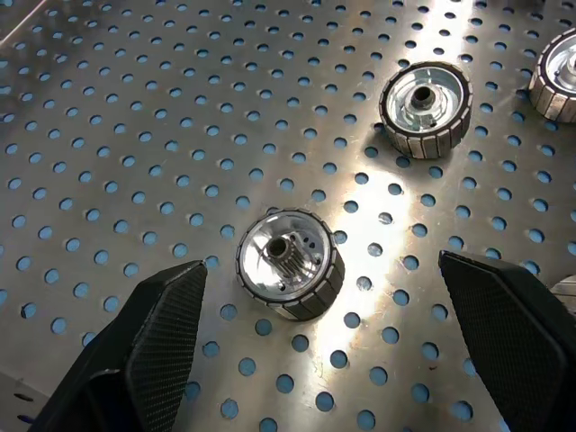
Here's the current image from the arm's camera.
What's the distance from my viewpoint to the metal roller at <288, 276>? The metal roller at <288, 276> sits 0.144 meters from the camera.
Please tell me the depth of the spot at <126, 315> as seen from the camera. The range from the camera to the spot at <126, 315> is 0.071 meters.
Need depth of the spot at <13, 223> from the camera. The camera is separated from the spot at <13, 223> by 0.186 meters.
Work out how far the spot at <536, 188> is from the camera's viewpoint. The camera depth at the spot at <536, 188> is 0.170 meters.
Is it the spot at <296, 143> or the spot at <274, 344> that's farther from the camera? When the spot at <296, 143> and the spot at <274, 344> are compared by camera distance, the farther is the spot at <296, 143>.
